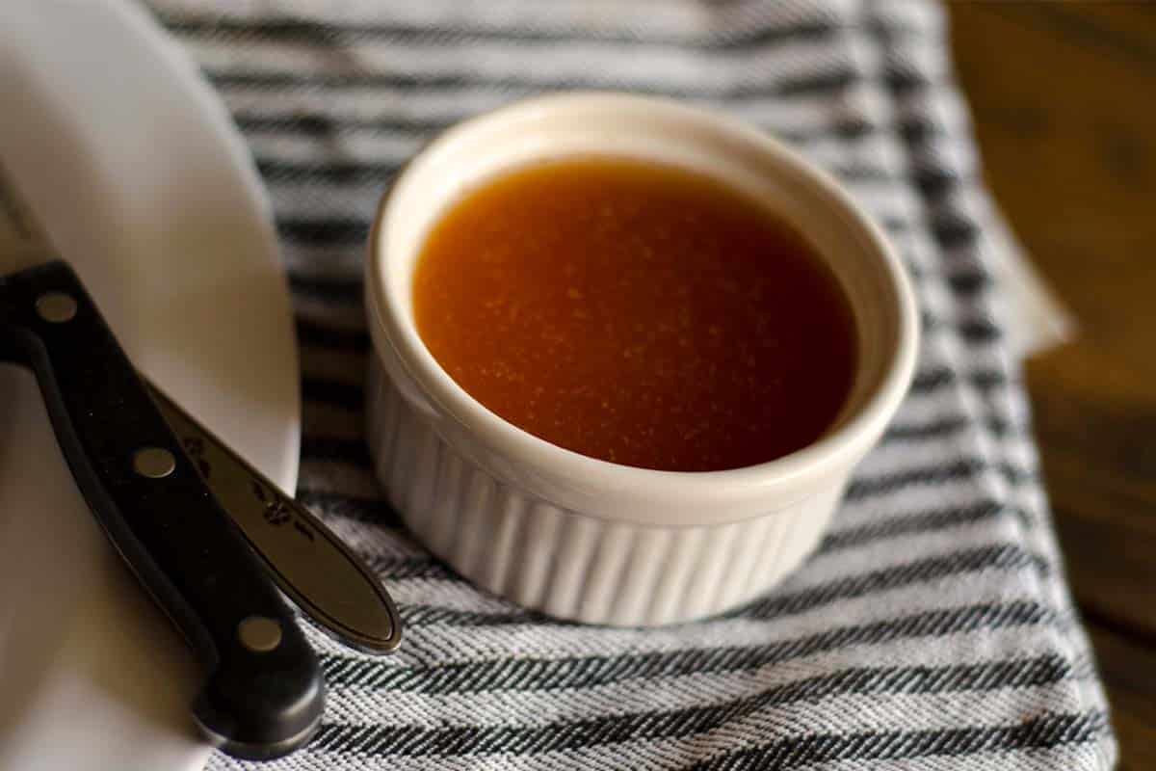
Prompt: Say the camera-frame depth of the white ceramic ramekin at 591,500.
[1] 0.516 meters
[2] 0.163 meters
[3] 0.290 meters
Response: [3]

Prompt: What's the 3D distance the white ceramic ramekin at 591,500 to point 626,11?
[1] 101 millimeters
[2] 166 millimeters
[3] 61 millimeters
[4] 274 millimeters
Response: [2]

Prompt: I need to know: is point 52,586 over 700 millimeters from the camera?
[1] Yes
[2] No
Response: [2]

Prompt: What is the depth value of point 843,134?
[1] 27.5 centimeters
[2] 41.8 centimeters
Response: [2]

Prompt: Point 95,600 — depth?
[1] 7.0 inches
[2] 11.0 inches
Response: [2]

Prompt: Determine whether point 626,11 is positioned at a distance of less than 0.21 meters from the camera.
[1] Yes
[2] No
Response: [2]

